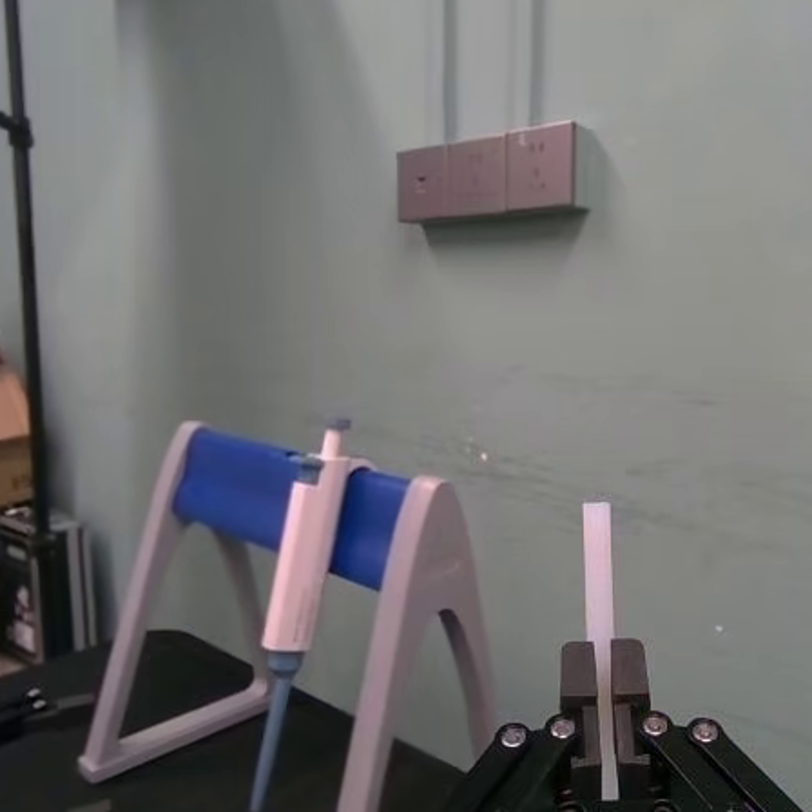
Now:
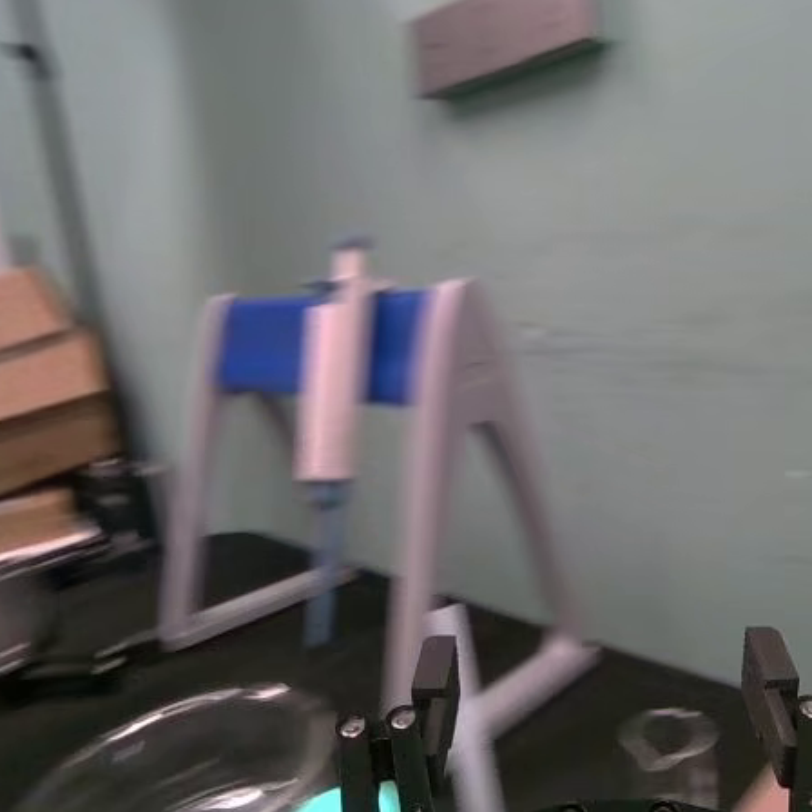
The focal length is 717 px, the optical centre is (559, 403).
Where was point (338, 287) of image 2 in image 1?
[316, 467]
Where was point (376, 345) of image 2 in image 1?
[347, 520]
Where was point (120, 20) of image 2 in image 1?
[106, 80]
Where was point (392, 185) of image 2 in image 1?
[363, 293]
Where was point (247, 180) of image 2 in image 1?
[215, 257]
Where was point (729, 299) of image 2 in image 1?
[674, 460]
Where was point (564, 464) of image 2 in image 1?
[502, 587]
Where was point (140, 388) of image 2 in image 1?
[67, 437]
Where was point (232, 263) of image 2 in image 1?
[188, 333]
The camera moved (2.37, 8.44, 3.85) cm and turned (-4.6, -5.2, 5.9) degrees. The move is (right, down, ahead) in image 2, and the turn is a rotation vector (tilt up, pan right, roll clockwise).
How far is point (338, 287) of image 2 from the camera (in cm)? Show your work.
Same point in image 1: (316, 467)
Lens distortion: small
With the camera's turn undone = (316, 467) rotated by (4.6, 5.2, -5.9) degrees = (392, 429)
Shift in y = 429 - 287 = 142 px
Pixels from centre = 429 - 403 = 26 px
Depth = (focal length × move down - pixels from centre × move ahead) / shift = (717 × 8.44 - 26 × 3.85) / 142 = (6051.48 - 100.1) / 142 = 5951.38 / 142 = 41.9 cm
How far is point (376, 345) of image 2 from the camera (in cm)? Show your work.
Same point in image 1: (347, 520)
Lens distortion: small
With the camera's turn undone = (347, 520) rotated by (4.6, 5.2, -5.9) degrees = (428, 477)
Shift in y = 477 - 345 = 132 px
Pixels from centre = 477 - 403 = 74 px
Depth = (focal length × move down - pixels from centre × move ahead) / shift = (717 × 8.44 - 74 × 3.85) / 132 = (6051.48 - 284.9) / 132 = 5766.58 / 132 = 43.7 cm
